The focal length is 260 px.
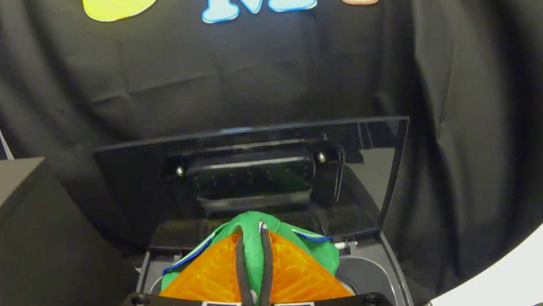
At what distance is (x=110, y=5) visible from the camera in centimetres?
54.2

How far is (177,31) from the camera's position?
2.075ft

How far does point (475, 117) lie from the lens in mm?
589

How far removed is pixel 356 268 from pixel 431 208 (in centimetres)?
65.0

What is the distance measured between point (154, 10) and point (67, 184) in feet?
2.590

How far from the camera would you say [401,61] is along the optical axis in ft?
2.504

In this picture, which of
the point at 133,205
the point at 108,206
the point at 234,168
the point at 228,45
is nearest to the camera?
the point at 234,168

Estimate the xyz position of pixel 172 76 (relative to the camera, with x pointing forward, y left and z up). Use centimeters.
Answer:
(68.7, 29.6, 25.6)

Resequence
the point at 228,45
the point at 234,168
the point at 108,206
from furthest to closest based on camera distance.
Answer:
1. the point at 108,206
2. the point at 228,45
3. the point at 234,168

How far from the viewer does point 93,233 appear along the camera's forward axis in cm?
27.1

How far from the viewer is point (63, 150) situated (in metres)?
0.696

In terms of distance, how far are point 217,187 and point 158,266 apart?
198 millimetres

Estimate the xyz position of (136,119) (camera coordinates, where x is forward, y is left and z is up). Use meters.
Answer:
(0.724, 0.429, 0.117)

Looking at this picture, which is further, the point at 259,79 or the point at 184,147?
the point at 259,79

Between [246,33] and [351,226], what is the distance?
2.102 ft

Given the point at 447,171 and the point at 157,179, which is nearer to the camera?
the point at 157,179

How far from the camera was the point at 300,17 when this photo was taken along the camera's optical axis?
0.662 meters

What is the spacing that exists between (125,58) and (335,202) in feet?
2.403

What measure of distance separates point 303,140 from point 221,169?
80 millimetres

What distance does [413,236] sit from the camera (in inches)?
32.96

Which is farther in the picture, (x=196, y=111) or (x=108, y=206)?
(x=108, y=206)

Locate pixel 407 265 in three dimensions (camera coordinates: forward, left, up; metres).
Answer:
(0.840, -0.557, -0.540)

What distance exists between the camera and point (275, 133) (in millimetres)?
228
